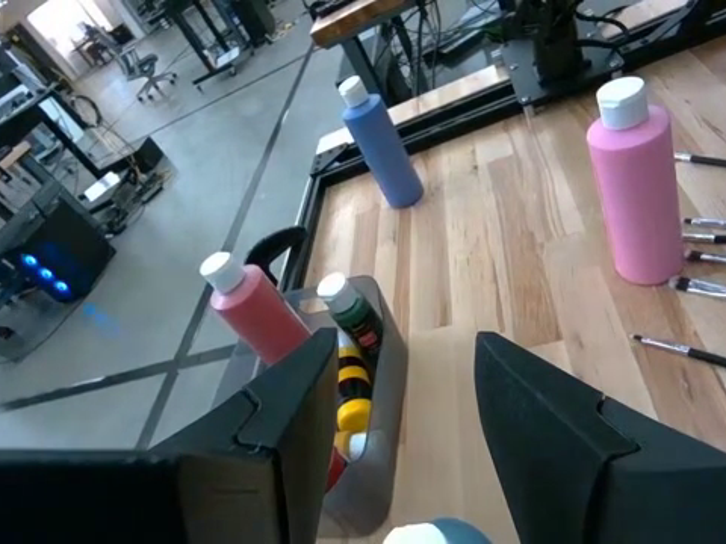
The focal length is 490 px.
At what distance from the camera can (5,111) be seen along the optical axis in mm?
3551

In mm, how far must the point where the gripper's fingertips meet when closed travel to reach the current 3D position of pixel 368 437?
261

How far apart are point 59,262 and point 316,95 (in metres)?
2.164

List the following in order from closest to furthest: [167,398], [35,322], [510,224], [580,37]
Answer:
[510,224] < [580,37] < [167,398] < [35,322]

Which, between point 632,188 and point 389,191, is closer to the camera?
point 632,188

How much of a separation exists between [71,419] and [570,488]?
8.710ft

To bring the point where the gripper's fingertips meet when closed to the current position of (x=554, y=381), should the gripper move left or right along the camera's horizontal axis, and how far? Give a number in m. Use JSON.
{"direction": "right", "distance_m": 0.021}

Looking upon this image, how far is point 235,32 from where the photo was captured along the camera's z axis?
5775 millimetres

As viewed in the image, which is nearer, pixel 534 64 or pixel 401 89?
pixel 534 64

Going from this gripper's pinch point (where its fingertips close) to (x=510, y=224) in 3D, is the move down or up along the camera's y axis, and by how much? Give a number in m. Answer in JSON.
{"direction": "up", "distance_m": 0.070}

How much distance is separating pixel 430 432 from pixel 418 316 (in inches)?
5.02

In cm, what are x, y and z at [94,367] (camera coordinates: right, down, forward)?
(-136.8, 49.0, 248.0)

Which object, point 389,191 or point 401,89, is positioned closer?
point 389,191

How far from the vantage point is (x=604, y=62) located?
59.9cm

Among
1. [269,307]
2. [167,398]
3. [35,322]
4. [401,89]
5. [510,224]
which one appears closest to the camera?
[269,307]

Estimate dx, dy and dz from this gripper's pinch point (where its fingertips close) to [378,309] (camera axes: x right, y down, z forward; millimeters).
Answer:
(3, 12, 320)

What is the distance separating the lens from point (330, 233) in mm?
666

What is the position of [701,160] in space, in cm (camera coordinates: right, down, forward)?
(31.2, -10.3, 44.8)

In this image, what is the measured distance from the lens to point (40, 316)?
326.9 centimetres

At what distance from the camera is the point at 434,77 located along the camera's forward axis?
8.560ft

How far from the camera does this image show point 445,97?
2.536 feet

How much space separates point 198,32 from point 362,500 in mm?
6761

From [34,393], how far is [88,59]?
4542 millimetres

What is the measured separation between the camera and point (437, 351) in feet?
1.448

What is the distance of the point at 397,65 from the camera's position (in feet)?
7.652

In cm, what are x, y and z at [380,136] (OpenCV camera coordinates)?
(2.0, -15.6, 56.6)

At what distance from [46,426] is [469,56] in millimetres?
2792
